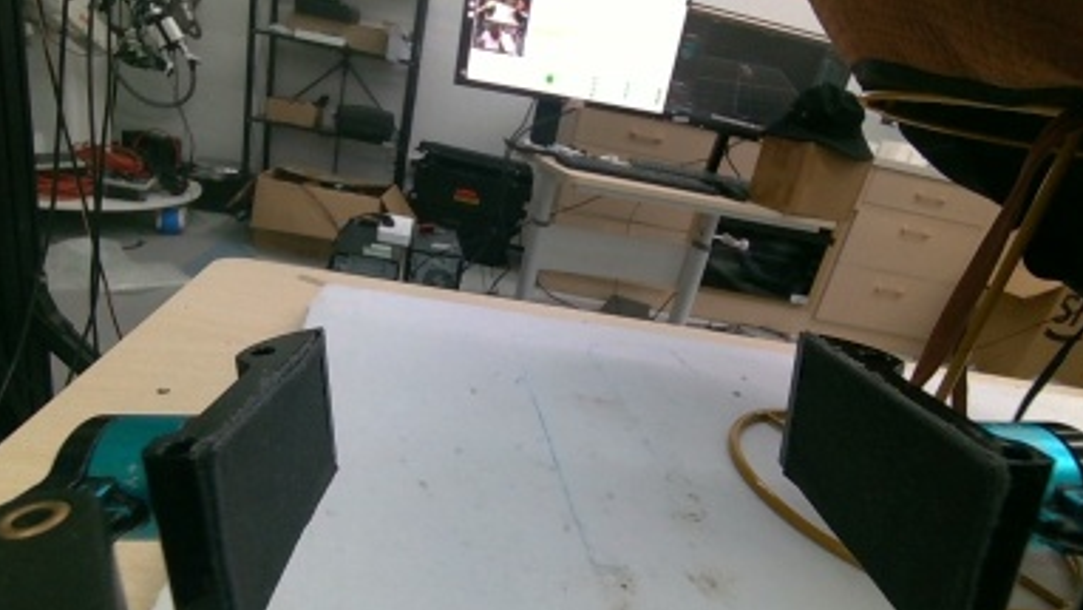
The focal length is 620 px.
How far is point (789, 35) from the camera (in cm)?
181.3
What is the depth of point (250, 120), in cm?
294.6
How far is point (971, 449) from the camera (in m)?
0.07
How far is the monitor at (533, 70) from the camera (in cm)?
178.1
